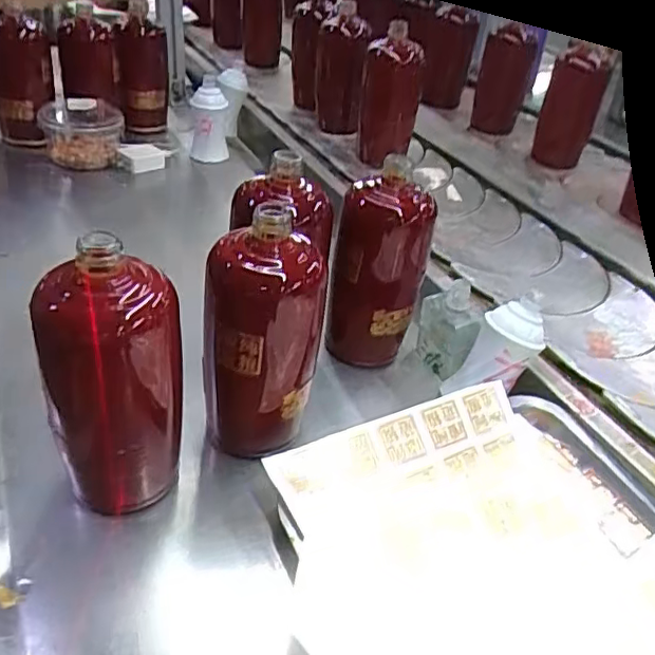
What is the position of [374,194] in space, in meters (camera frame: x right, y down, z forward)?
(0.041, -0.115, 0.549)

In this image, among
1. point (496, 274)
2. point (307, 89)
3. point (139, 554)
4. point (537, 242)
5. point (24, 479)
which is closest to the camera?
point (139, 554)

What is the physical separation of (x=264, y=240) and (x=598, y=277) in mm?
480

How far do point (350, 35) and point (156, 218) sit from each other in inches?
16.97

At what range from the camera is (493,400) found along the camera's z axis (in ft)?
1.723

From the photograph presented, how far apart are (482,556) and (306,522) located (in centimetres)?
12.2

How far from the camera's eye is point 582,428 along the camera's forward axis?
516 millimetres

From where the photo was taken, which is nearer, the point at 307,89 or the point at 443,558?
the point at 443,558

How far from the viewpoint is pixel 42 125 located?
0.869 m

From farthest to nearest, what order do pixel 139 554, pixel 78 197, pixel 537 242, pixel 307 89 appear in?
1. pixel 307 89
2. pixel 78 197
3. pixel 537 242
4. pixel 139 554

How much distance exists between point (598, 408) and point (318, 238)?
273mm

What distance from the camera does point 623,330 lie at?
0.652m

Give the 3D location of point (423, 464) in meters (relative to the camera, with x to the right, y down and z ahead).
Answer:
(0.072, 0.104, 0.478)

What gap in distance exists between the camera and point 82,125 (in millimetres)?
929

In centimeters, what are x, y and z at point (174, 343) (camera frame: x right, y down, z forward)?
(-10.2, 1.1, 42.0)

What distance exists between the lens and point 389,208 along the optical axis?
0.524 m

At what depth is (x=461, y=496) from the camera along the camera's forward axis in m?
0.464

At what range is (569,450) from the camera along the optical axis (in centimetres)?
50.9

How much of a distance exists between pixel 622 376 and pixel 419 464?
9.50 inches

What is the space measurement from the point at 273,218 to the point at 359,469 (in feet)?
0.628

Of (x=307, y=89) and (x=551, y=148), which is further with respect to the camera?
(x=307, y=89)

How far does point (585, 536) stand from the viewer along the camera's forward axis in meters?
0.445

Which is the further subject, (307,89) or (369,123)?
(307,89)
